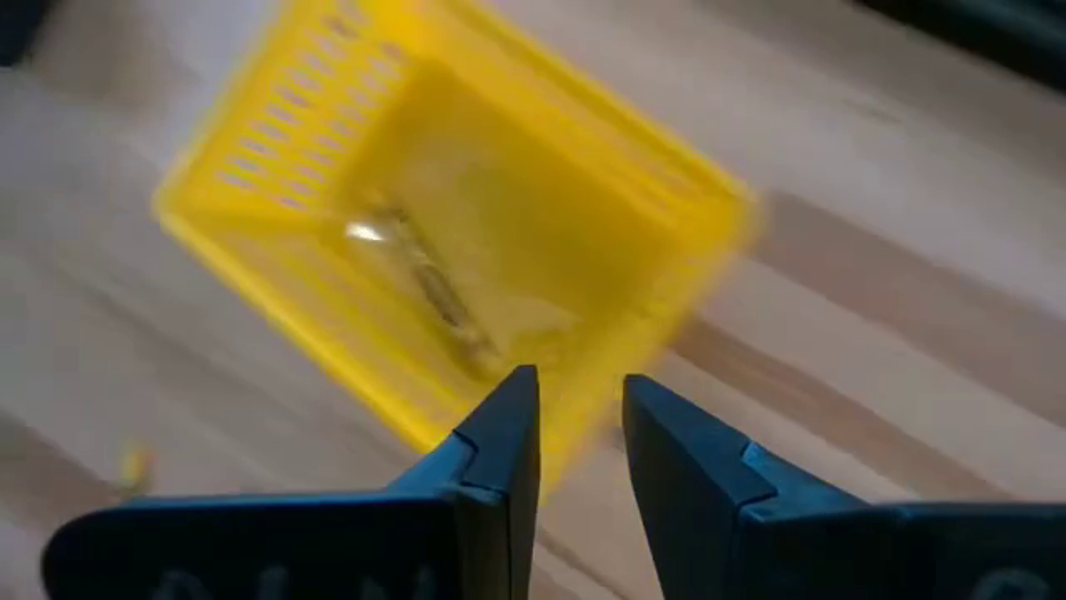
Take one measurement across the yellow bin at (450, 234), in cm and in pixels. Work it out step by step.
Actual span ≈ 15.6 cm
Edges: (237, 72), (645, 363)
Span in pixels = √((645 - 237)² + (363 - 72)²) = 501 px
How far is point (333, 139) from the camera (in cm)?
20.9
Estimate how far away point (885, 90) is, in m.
0.192
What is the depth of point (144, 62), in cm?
24.0
